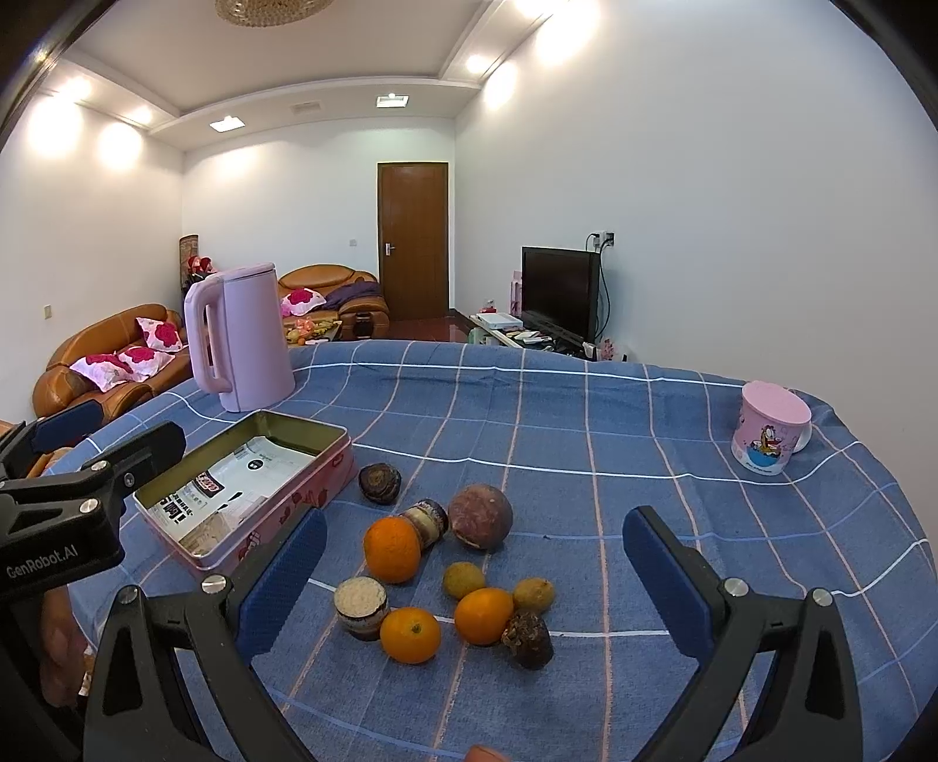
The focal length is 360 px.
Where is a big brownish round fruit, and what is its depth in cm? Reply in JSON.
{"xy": [481, 516], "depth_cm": 24.8}
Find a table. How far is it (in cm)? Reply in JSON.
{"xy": [644, 422], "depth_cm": 43.6}
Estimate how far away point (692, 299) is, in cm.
116.3
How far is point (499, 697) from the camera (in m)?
0.152
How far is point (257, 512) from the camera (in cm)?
22.5
